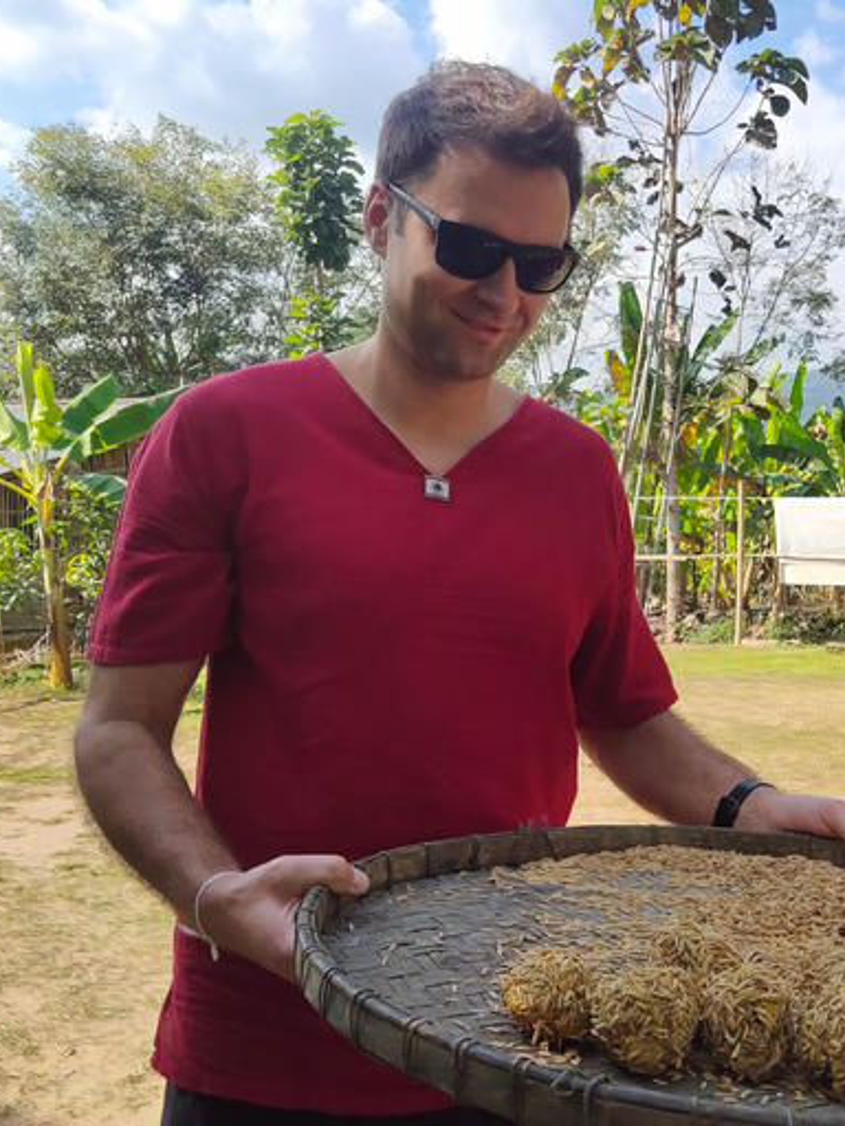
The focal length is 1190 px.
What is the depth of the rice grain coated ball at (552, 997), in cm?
117.4
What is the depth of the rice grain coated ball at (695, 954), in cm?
133.3
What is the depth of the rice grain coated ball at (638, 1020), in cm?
112.2
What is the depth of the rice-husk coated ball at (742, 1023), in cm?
114.7
